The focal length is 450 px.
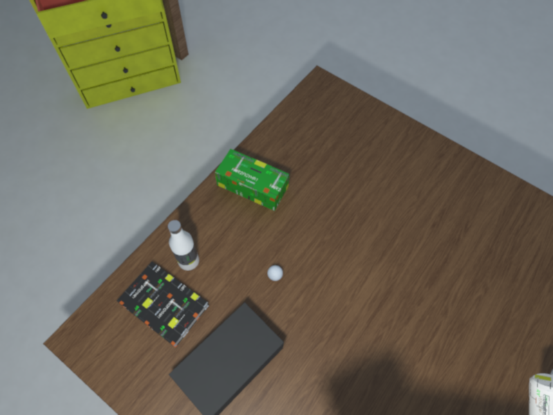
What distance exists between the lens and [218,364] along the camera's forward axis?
107.7 centimetres

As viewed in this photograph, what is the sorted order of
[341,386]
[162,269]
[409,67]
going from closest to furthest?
[341,386] < [162,269] < [409,67]

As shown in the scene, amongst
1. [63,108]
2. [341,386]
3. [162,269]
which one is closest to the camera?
[341,386]

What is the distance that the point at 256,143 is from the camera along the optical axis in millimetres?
1485

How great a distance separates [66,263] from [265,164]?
4.161ft

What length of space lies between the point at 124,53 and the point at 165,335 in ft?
5.51

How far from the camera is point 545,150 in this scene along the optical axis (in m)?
2.47

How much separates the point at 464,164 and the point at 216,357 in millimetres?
991

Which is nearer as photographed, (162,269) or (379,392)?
(379,392)

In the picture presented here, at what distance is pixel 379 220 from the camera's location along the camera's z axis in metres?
1.36

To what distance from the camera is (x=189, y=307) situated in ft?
3.92

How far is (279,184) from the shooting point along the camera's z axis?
1322mm

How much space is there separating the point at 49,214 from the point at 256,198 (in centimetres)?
137.4

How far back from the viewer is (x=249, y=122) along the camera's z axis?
8.235 feet

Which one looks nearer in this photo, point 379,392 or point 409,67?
point 379,392

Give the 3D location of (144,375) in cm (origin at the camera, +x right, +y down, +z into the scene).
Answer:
(-33.5, 42.8, 113.8)

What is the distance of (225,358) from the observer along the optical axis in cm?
108.5

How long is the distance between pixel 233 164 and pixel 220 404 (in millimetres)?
667

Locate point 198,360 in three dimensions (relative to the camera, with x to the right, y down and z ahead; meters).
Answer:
(-0.188, 0.370, 1.081)

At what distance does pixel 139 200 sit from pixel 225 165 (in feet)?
3.49

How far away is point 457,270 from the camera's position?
4.234ft

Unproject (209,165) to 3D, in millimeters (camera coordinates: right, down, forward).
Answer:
(-357, -222, 2370)

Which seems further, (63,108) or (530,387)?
(63,108)
